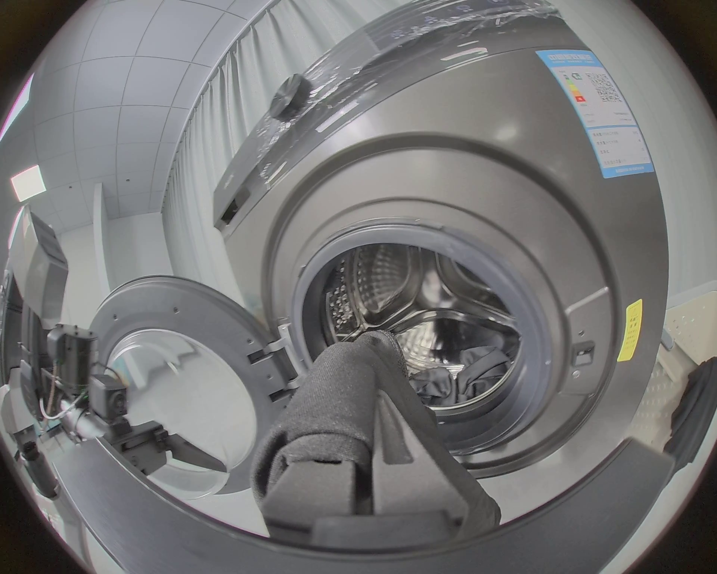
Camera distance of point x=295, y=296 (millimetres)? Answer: 261 mm
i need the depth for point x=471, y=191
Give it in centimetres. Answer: 12.7 cm
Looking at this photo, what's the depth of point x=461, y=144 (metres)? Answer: 0.113 m
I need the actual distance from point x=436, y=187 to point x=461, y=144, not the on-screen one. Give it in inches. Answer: 1.5 in
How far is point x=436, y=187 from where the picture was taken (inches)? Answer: 5.5 in
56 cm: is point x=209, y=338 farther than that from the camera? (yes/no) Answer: no
